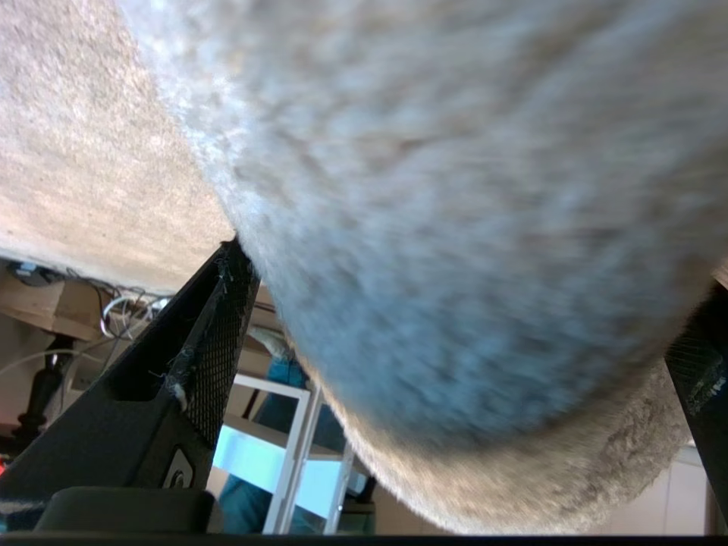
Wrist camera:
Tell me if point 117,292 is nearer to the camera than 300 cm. yes
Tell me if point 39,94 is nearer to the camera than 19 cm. no
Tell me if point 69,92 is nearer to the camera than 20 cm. no
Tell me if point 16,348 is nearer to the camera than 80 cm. no
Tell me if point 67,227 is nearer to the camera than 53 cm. no
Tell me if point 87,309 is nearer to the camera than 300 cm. yes
